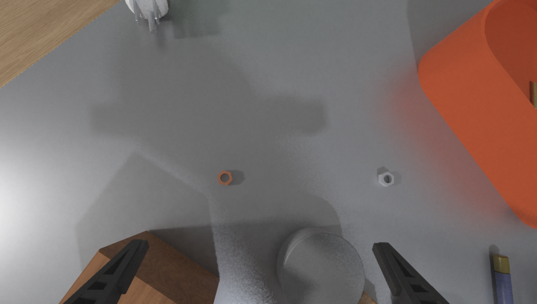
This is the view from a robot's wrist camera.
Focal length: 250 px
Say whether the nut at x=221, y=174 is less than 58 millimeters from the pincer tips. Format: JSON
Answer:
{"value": false}
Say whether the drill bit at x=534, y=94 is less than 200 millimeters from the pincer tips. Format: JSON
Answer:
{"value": false}
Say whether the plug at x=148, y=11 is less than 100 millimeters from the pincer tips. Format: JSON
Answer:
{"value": false}
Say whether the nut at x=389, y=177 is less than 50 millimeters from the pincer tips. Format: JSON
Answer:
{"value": false}
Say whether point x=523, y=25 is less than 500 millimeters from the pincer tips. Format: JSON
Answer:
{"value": true}
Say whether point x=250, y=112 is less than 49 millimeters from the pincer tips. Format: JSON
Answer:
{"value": false}
